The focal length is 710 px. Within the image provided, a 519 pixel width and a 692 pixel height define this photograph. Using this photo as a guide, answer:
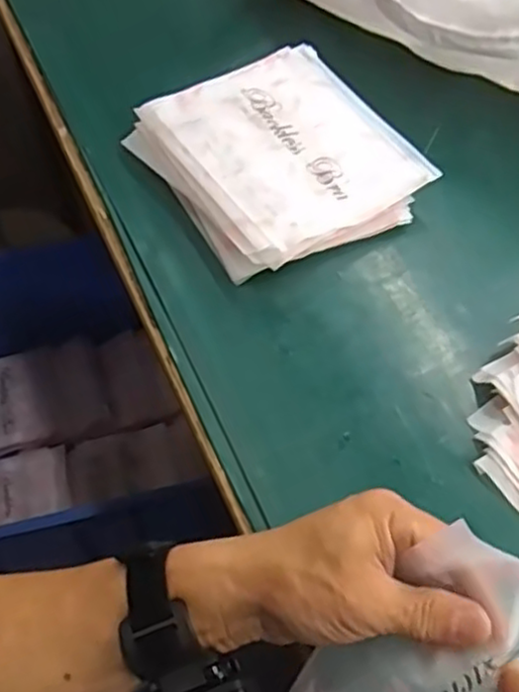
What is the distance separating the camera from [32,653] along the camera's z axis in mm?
350

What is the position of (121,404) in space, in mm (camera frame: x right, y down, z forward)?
(-246, 107, 1282)

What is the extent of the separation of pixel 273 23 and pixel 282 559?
0.621 meters

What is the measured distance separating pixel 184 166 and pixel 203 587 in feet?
1.131

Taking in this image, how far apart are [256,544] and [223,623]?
42mm

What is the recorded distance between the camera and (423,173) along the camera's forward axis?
56.2 centimetres

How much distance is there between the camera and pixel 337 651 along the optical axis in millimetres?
358

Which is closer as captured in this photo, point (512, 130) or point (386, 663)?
point (386, 663)

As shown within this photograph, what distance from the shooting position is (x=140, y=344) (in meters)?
1.331

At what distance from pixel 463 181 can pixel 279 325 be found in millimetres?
309

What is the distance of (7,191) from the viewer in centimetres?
159.1

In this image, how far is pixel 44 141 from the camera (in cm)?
149.6

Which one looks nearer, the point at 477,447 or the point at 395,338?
the point at 477,447

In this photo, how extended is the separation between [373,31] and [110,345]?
2.706 feet

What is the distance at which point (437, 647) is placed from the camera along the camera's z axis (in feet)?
1.081

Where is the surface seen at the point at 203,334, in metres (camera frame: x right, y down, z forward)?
(-0.039, -0.008, 0.506)

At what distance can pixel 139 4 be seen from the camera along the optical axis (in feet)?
2.642

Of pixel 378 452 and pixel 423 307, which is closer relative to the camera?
pixel 378 452

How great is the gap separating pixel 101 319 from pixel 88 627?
40.45 inches

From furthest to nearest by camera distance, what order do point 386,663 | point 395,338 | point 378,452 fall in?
point 395,338
point 378,452
point 386,663

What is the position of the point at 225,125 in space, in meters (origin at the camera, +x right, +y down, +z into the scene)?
(-0.027, -0.179, 0.591)

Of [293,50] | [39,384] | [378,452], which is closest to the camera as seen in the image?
[378,452]

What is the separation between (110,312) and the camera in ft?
4.376
